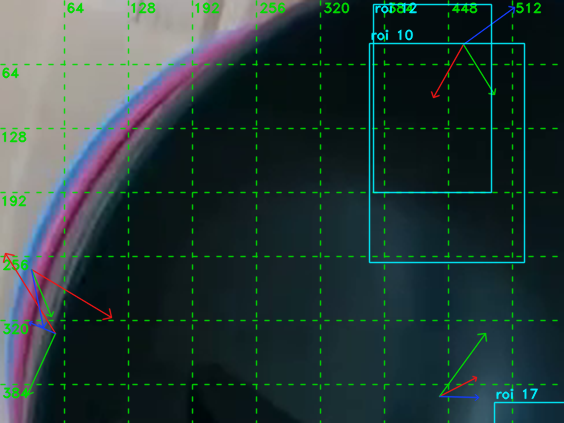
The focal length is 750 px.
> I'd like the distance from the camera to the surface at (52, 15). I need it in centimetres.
approx. 20.3 centimeters
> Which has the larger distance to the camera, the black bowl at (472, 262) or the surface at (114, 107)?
the surface at (114, 107)
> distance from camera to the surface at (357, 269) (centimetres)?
approx. 16.8 centimeters
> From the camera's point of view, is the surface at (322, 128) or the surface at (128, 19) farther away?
the surface at (128, 19)
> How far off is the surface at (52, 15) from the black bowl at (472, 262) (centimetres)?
approx. 12.6 centimeters
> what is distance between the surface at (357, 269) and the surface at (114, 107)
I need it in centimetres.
approx. 8.9 centimeters
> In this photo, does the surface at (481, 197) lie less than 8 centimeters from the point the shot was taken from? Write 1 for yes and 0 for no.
0
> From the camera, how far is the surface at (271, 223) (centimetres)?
approx. 15.8 centimeters
